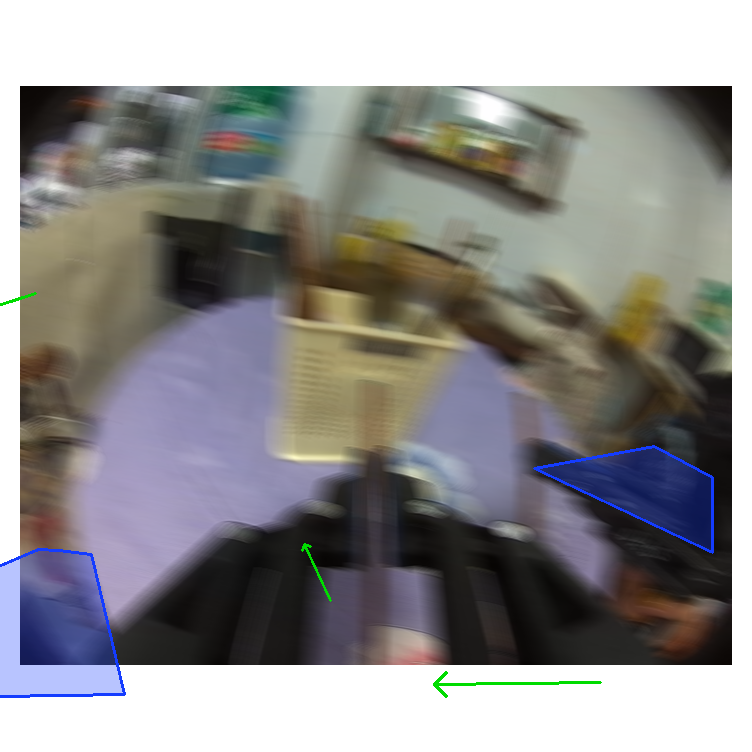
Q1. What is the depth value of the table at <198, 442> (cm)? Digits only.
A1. 23.6

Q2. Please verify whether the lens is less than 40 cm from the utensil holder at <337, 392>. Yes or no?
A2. yes

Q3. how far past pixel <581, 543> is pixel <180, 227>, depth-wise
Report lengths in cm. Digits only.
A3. 33.5

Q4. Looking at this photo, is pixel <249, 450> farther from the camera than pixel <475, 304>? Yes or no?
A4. no

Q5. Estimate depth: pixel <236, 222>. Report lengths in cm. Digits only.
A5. 58.8

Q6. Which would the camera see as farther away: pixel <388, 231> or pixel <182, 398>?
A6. pixel <388, 231>

